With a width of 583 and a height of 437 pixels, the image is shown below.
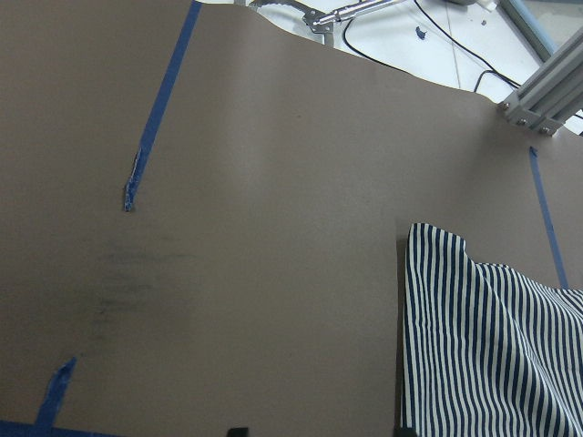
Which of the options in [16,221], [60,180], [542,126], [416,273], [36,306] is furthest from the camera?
[542,126]

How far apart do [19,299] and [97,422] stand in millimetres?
87

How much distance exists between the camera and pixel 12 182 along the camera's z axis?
28.7 centimetres

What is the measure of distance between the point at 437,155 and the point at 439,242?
0.114m

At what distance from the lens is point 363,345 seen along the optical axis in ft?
1.014

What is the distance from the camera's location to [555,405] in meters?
0.315

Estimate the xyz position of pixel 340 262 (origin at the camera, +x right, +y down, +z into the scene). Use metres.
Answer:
(0.038, 0.033, 0.338)

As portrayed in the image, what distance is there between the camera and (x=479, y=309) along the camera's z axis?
1.128 feet

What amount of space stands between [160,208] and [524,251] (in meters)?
0.336

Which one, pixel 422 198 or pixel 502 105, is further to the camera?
pixel 502 105

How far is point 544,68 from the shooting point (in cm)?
45.1

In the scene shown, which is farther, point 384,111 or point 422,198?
point 384,111

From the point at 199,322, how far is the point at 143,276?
0.160 feet

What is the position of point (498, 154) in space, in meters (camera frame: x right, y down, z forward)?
(0.227, -0.073, 0.465)

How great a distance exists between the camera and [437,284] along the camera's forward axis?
1.150 ft

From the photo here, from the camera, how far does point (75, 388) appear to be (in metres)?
0.242

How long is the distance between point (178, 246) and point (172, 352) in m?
0.074

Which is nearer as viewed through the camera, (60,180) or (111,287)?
(111,287)

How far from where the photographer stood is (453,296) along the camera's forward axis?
1.144 feet

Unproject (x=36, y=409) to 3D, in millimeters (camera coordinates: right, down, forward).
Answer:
(-140, 104, 231)

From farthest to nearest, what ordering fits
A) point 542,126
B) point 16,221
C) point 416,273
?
1. point 542,126
2. point 416,273
3. point 16,221

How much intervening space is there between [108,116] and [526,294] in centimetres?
38.0

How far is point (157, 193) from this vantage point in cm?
31.7
